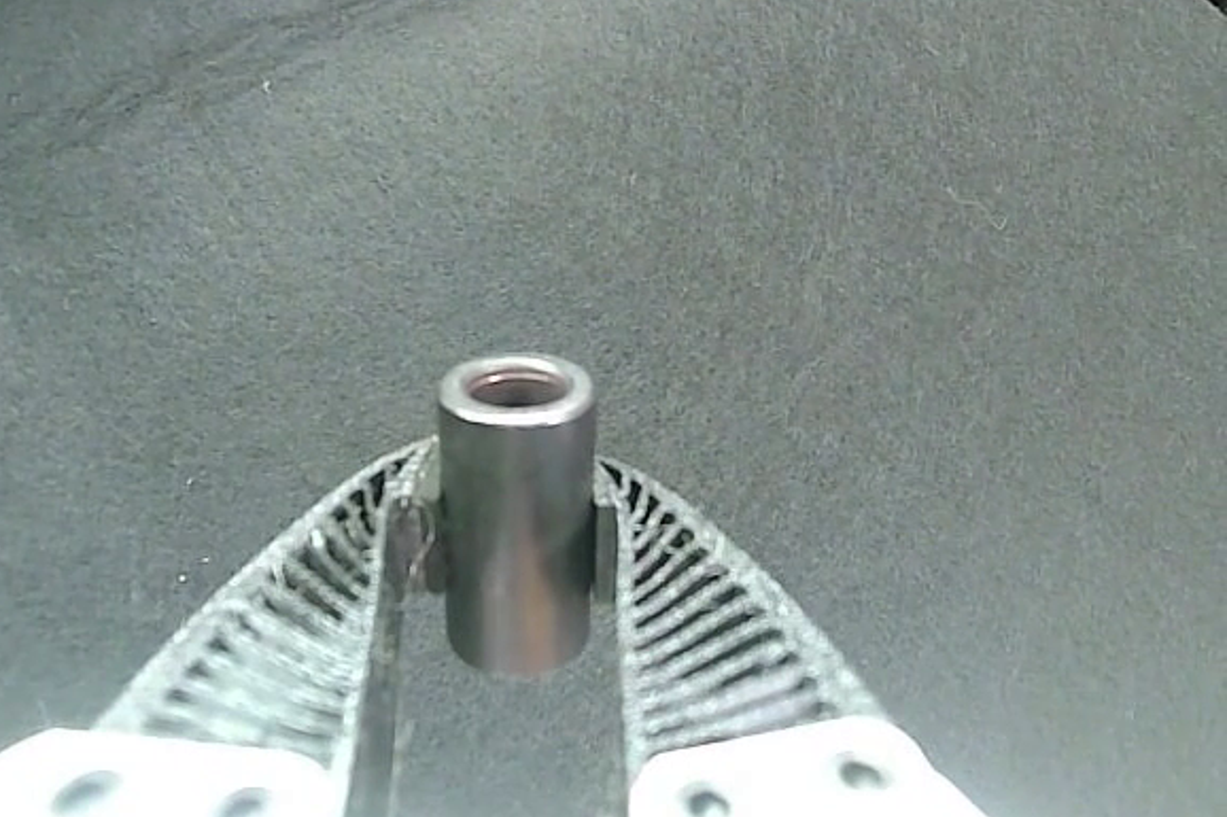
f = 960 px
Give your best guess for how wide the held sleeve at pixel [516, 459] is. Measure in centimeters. 1.9 cm
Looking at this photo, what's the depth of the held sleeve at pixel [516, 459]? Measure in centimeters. 11.6 cm
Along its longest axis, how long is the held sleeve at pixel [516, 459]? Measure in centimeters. 4.2 cm
